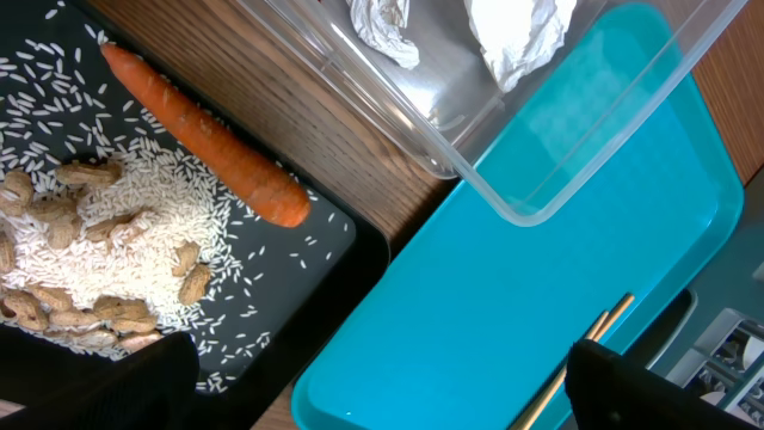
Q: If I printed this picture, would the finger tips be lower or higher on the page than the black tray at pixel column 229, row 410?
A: Higher.
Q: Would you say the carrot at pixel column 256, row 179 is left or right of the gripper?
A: Left.
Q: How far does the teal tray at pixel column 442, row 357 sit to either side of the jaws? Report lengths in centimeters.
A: Right: 5.2 cm.
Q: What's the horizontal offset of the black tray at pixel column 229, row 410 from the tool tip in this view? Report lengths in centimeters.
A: Left: 10.7 cm.
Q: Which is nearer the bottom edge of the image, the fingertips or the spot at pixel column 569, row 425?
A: The spot at pixel column 569, row 425.
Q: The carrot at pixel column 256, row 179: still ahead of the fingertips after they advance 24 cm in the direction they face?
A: No.
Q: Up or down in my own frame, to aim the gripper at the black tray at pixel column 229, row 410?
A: Down.
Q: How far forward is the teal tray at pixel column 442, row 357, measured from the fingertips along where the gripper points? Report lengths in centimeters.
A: 18.1 cm.
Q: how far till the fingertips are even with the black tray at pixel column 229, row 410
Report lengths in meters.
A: 0.112 m.
